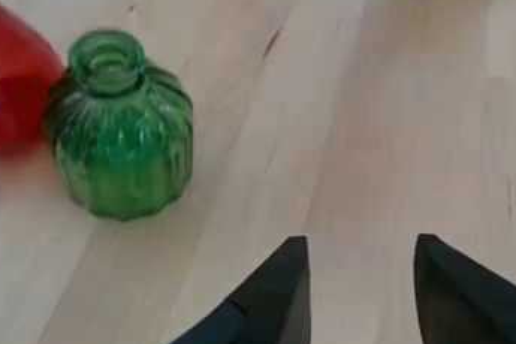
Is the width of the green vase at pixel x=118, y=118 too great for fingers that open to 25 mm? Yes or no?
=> Yes.
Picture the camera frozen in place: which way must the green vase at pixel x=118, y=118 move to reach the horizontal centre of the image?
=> Right.
